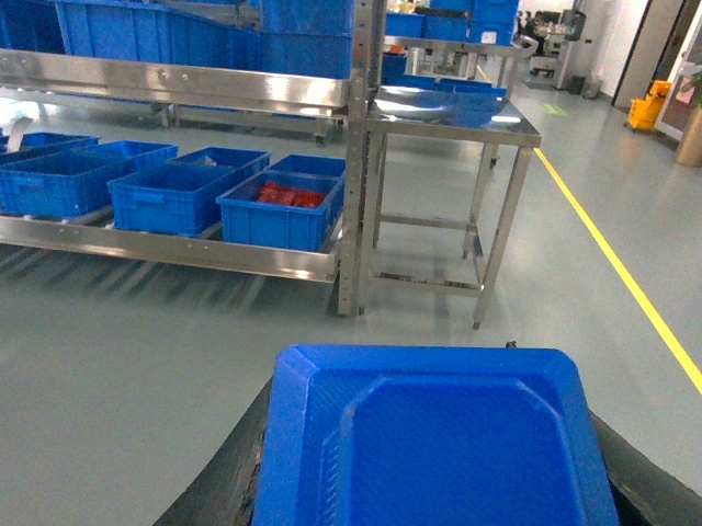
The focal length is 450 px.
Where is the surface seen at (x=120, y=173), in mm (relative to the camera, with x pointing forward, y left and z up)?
(1794, 978, 407)

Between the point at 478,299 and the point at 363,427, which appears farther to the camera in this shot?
the point at 478,299

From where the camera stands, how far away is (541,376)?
0.068 metres

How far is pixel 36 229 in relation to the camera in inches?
60.61

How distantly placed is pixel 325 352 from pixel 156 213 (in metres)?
1.631

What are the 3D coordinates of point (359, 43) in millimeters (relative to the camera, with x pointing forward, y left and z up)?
(1215, 6, 635)

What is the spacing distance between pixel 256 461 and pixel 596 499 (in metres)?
0.048

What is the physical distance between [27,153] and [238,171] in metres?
0.851

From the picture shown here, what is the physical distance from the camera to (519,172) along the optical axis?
1401 mm

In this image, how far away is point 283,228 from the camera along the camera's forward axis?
1.453 meters

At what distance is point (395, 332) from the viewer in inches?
67.94

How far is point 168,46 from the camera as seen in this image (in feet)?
4.058

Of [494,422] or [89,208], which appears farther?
[89,208]

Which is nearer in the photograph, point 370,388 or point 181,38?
point 370,388

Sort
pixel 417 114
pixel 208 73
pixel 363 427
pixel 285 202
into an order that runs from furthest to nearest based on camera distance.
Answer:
pixel 285 202, pixel 417 114, pixel 208 73, pixel 363 427

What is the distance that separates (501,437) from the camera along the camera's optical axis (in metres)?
0.064

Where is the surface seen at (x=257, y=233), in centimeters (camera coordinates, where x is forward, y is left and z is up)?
(147.5, 34.5, 13.3)

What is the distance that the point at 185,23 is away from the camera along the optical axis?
1310 millimetres

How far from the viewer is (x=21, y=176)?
5.008 ft

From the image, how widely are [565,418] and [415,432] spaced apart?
0.023 metres

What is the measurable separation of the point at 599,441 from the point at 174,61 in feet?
4.882

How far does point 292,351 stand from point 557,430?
41mm

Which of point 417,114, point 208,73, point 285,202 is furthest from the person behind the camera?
point 285,202
